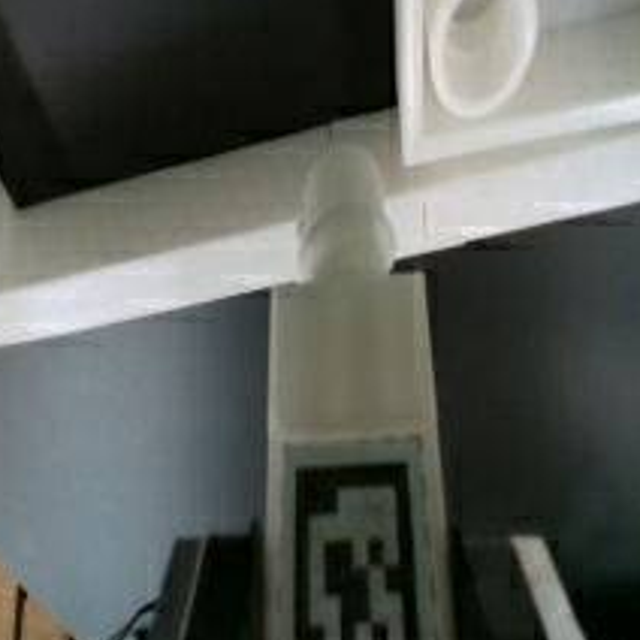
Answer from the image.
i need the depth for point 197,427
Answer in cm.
around 31.6 cm
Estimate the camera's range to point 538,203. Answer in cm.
around 18.5 cm
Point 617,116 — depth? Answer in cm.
around 16.9 cm
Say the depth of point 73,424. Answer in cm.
around 31.2 cm
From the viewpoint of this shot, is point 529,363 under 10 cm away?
no
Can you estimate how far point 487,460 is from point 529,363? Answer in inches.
around 2.6 in
